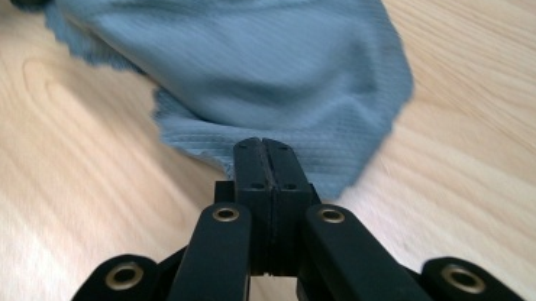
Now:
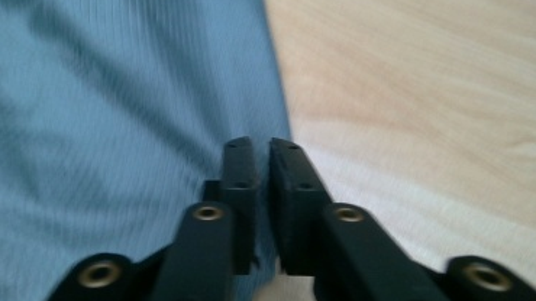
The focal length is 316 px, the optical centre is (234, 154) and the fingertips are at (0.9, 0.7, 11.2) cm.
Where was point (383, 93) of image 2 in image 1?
[438, 79]
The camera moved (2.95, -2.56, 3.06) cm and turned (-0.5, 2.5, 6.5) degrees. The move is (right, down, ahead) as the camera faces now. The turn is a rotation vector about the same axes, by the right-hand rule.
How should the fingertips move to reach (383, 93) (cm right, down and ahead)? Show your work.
In image 1: (438, 79)
Lens distortion: small
Without the rotation = (438, 79) rotated by (0.5, -2.5, -6.5) degrees = (410, 57)
Parallax in y = 57 - 93 = -36 px
Pixels from centre = 57 - 154 = -97 px
Depth = (focal length · move down - pixels from centre · move ahead) / parallax = (316 · (-2.56) - (-97) · 3.06) / (-36) = (-808.96 - (-296.82)) / (-36) = -512.14 / (-36) = 14.2 cm
Right of the camera = (x - centre x) · depth / focal length = (383 - 234) · 14.2 / 316 = 6.7 cm
Down from the camera = (y - centre y) · depth / focal length = (93 - 154) · 14.2 / 316 = -2.7 cm
From the fingertips = (right, down, depth) - fingertips = (6.7, -2.7, 14.2) - (0.9, 0.7, 11.2) = (5.8, -3.4, 3.0) cm
Is that point where the fingertips would close? no
